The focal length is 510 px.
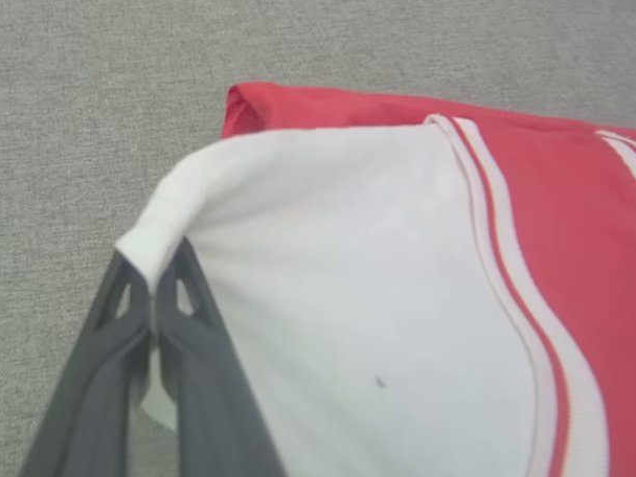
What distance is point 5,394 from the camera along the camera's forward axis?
14.4cm

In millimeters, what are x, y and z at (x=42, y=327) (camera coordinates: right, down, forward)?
(-90, 31, 155)

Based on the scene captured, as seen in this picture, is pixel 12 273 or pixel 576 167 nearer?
pixel 12 273

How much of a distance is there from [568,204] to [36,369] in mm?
209

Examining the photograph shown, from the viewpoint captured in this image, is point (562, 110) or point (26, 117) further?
point (562, 110)

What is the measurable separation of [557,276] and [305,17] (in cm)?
15.8

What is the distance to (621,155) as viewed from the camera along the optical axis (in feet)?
0.82

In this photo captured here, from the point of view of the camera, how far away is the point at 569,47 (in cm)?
29.6

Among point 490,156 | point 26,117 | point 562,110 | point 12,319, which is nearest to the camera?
point 12,319

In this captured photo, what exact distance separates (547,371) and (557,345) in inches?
0.46

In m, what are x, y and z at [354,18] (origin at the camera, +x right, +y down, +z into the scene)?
(0.018, -0.111, 0.264)

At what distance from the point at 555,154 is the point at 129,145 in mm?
175

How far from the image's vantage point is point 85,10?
220mm

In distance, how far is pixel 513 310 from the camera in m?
0.20

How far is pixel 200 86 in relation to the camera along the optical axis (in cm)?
21.7

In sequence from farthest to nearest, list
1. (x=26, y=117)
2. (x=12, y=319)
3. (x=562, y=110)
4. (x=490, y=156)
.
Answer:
(x=562, y=110)
(x=490, y=156)
(x=26, y=117)
(x=12, y=319)

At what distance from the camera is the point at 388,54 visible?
257 mm

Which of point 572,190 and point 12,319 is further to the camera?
point 572,190

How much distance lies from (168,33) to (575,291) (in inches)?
7.72

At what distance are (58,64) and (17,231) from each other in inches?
3.29

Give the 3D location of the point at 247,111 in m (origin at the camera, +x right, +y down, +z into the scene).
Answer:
(-0.029, -0.054, 0.215)

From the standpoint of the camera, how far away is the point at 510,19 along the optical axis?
29.5 centimetres

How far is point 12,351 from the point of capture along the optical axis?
0.490ft
